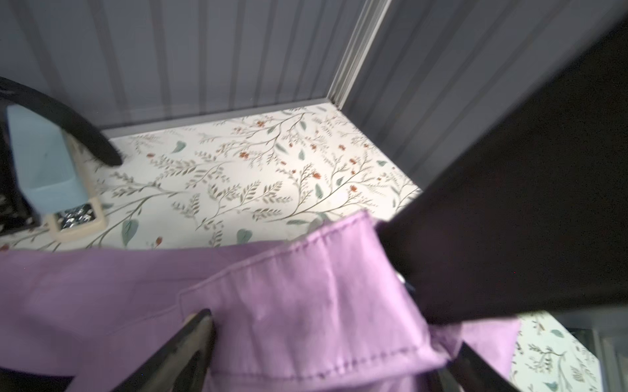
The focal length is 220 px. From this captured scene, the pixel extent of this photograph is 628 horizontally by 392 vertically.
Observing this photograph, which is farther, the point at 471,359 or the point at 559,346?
the point at 559,346

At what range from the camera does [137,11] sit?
0.262m

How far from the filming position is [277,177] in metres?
0.364

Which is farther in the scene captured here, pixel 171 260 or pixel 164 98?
pixel 164 98

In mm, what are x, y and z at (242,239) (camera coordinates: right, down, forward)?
(-90, 52, 281)

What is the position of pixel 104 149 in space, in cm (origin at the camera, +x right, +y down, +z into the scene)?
(-24.6, -5.2, 26.2)

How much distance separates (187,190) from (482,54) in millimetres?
547

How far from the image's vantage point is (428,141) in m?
0.527

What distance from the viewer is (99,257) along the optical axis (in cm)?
21.2

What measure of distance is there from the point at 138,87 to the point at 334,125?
36.2 cm

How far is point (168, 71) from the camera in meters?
0.326

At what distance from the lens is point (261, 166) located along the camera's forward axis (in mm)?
366

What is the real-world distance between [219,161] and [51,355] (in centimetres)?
24.2

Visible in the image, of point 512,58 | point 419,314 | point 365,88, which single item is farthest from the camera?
point 365,88

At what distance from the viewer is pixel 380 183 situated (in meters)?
0.459

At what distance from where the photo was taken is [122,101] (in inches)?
12.32

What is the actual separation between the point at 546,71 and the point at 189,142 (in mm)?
585

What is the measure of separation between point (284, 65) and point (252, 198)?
292 millimetres

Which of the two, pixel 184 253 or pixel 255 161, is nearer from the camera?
pixel 184 253

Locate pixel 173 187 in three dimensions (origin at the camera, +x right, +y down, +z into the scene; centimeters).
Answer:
(-18.1, -1.0, 28.8)

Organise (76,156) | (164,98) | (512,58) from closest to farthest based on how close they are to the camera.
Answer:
(76,156), (164,98), (512,58)

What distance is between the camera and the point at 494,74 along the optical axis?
0.408 m

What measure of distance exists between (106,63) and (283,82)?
29.7 centimetres
